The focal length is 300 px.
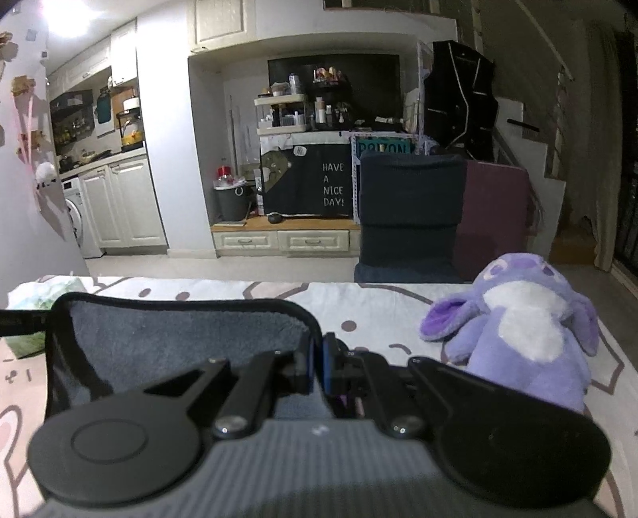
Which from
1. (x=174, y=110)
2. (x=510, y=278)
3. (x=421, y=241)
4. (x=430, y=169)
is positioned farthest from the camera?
(x=174, y=110)

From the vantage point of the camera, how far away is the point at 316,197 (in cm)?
198.0

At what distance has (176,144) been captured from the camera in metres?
1.764

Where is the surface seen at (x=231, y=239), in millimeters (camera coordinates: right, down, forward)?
(-653, -225, 2110)

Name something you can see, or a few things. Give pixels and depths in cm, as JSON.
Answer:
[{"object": "purple plush toy", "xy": [526, 330], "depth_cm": 23.8}, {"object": "towel", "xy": [187, 339], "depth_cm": 17.1}, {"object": "dark chair", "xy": [410, 215], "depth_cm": 100.1}]

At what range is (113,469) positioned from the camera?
35mm

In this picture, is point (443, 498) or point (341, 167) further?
point (341, 167)

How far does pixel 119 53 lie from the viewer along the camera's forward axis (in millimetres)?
1387

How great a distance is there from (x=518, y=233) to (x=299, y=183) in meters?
1.508

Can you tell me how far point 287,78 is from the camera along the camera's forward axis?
1859 millimetres

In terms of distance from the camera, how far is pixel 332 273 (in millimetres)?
1923

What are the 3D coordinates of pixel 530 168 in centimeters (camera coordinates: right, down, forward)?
(143.5, -69.2, 155.8)

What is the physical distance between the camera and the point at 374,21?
1235mm

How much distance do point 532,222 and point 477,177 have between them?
765 mm

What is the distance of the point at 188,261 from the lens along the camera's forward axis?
2196 millimetres

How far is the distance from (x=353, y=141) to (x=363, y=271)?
1.007m

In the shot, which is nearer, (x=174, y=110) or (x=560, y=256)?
(x=174, y=110)

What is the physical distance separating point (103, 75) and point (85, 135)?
33.96 inches
